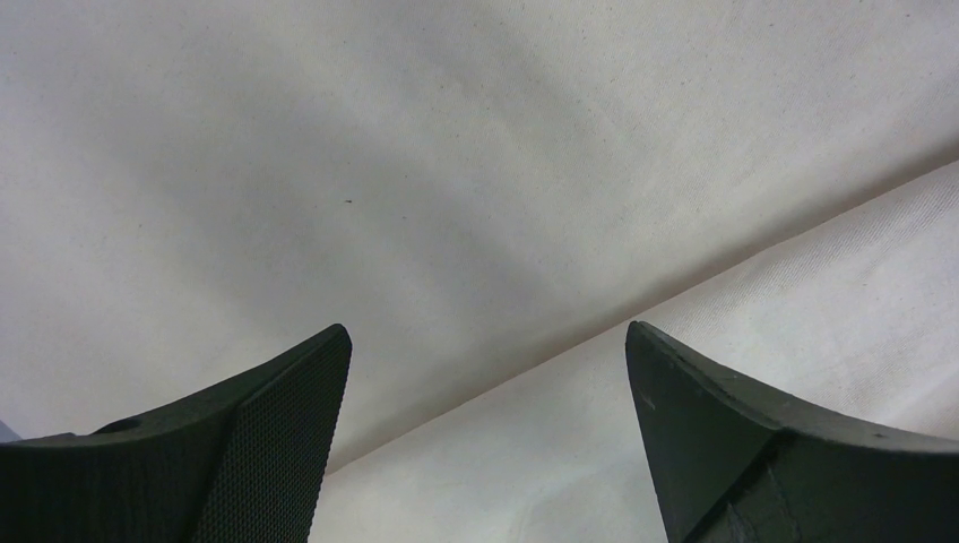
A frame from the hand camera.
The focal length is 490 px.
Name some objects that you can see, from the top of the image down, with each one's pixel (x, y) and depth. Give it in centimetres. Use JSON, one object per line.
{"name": "white fabric sheet", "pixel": [191, 191], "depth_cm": 18.8}
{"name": "white fabric sheet", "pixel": [856, 313], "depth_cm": 18.5}

